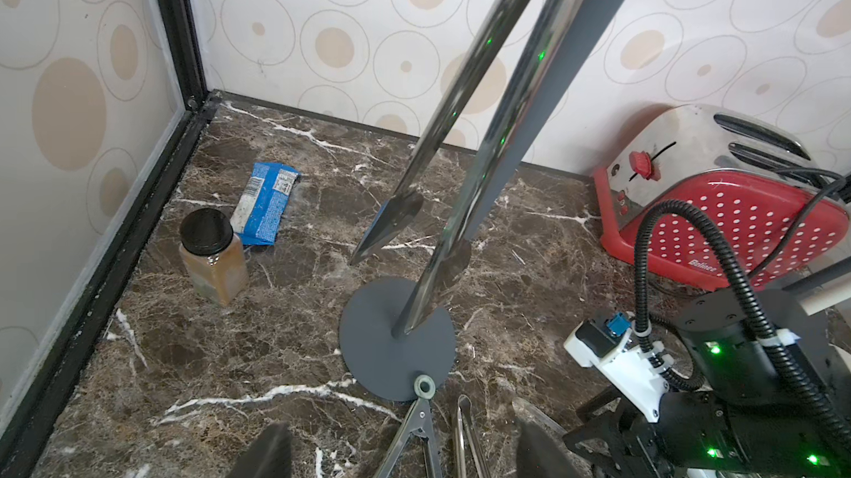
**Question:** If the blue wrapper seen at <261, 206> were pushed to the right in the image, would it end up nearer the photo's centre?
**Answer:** yes

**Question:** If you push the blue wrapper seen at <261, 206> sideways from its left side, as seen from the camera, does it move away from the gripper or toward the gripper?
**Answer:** toward the gripper

